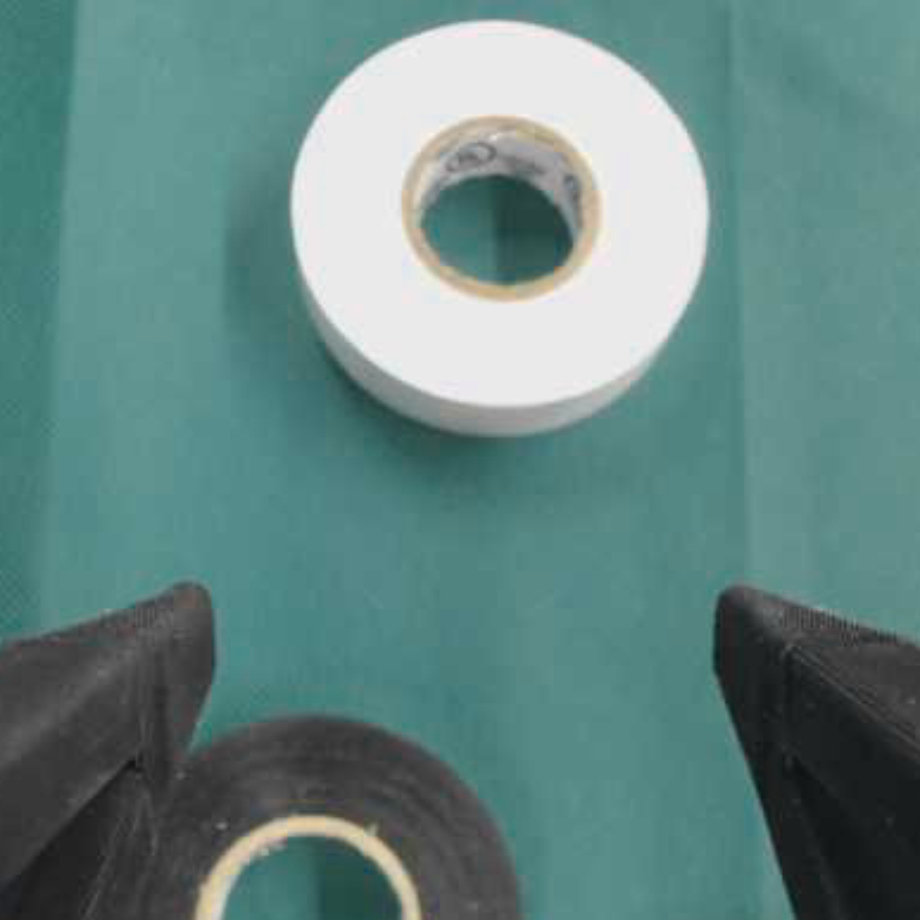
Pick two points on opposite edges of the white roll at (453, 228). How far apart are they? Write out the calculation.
Actual size ~ 7.5 cm
Edges: (293, 228), (707, 228)
Size in the image = 707 - 293 = 414 px
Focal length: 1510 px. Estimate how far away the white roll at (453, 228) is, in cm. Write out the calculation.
Depth = focal length * actual size / size in the image = 1510 * 7.5 / 414 = 27.4 cm
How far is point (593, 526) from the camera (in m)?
0.28
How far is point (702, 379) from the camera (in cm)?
28.9
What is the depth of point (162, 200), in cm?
29.1
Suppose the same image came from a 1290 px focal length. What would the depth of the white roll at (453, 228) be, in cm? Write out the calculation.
Depth = focal length * actual size / size in the image = 1290 * 7.5 / 414 = 23.4 cm
